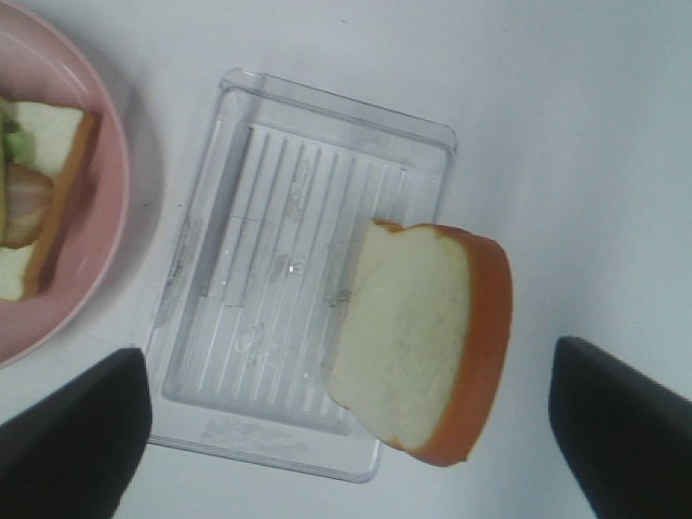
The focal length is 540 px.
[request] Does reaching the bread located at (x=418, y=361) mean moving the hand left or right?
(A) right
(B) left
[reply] (A) right
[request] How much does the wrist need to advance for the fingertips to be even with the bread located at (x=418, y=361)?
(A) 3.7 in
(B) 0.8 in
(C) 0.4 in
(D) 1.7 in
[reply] (A) 3.7 in
